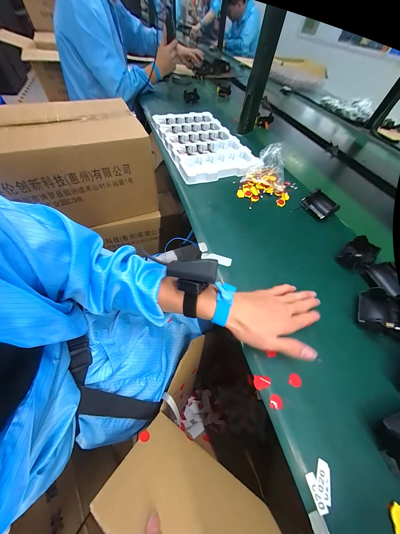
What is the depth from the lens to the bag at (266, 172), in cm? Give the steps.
Opposite edges: (278, 142), (278, 206)
Physical size parallel to the image plane ≈ 16.8 cm
Apparent size = 206 - 142 = 64 px
Focal length ≈ 180 px
Depth = focal length * physical size / apparent size = 180 * 16.8 / 64 = 47.2 cm
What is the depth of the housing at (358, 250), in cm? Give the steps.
Opposite edges: (366, 236), (341, 266)
Physical size parallel to the image plane ≈ 7.8 cm
Apparent size = sqrt((366 - 341)^2 + (266 - 236)^2) = 39 px
Depth = focal length * physical size / apparent size = 180 * 7.8 / 39 = 36.0 cm
